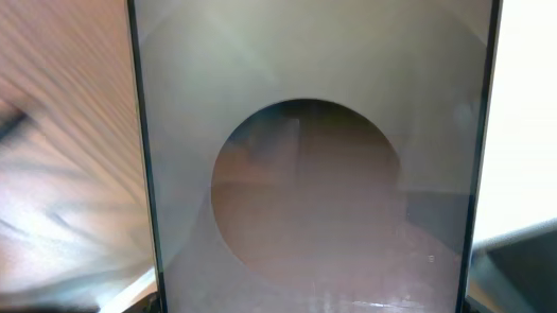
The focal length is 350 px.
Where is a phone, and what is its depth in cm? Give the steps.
Location: (313, 100)
Edges: (149, 190), (476, 190)
Size in pixels = 476 − 149 = 327 px
Physical size ≈ 8.2 cm
Distance from the camera = focal length × physical size ÷ size in pixels = 350 × 8.2 ÷ 327 = 8.8 cm
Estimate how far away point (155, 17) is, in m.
0.078
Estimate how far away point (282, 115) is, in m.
0.083
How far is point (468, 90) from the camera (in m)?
0.080
